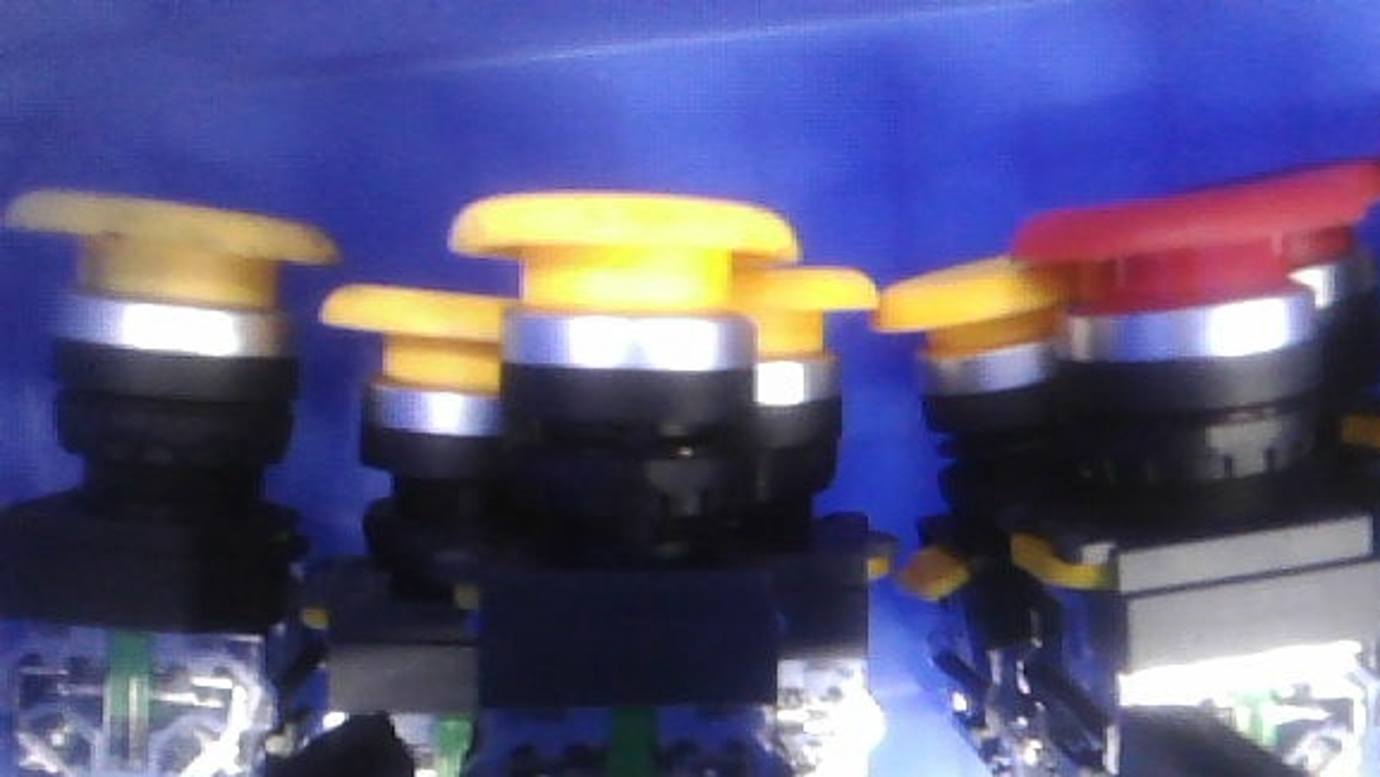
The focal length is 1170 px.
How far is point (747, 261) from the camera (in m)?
0.137
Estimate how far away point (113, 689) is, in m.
0.148
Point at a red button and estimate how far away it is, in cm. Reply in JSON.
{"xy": [1208, 245], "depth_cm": 12.7}
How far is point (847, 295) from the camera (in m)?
0.152
